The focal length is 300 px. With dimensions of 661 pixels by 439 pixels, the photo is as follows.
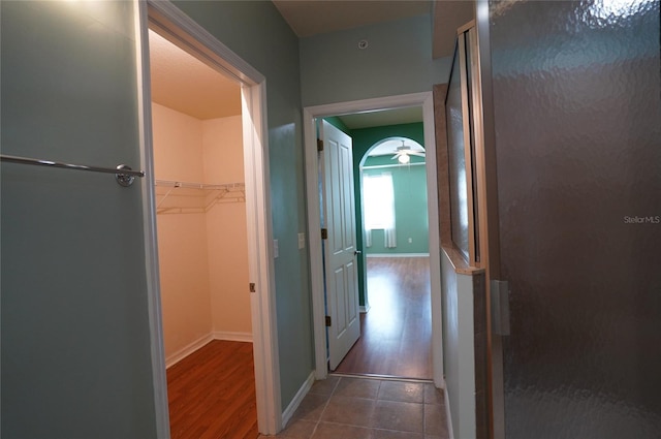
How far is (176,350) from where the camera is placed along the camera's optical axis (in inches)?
117

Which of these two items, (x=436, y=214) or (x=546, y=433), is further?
(x=436, y=214)

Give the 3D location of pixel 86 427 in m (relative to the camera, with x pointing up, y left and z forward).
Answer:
(-0.56, 0.66, 0.82)

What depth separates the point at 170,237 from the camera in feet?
9.77

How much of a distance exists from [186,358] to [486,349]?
2.98 metres

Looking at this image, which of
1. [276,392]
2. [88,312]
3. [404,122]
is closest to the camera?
[88,312]

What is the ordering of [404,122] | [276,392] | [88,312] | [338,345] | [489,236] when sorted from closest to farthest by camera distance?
[88,312] < [489,236] < [276,392] < [338,345] < [404,122]

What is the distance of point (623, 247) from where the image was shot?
37.1 inches

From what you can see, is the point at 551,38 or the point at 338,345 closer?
the point at 551,38

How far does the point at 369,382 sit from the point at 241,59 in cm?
244

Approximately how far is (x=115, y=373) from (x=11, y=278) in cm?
40

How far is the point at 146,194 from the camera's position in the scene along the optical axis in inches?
39.9

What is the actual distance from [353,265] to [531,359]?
2.29 metres

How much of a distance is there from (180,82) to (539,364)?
9.43ft

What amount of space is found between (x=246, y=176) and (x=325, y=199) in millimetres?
898

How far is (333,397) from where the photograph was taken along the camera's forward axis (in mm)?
2236

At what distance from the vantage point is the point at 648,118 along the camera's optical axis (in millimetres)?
935

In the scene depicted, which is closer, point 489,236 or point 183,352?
point 489,236

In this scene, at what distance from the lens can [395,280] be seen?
6012 millimetres

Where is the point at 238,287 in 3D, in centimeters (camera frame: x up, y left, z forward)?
(-77, 104, 340)

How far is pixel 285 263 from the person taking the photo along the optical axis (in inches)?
81.6

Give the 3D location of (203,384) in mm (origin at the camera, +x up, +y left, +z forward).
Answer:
(-1366, 1046, 2498)

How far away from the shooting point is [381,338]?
128 inches
